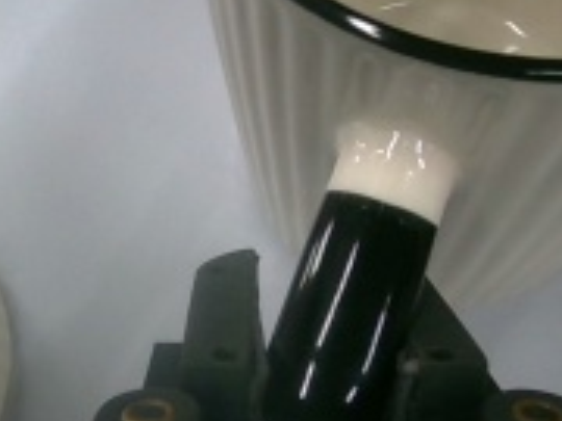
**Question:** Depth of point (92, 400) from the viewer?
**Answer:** 6.2 in.

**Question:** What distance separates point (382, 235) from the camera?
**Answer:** Point (382, 235) sits about 2.6 in away.

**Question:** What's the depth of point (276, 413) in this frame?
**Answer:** Around 2.7 in.

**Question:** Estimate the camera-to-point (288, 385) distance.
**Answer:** 2.7 in or so.

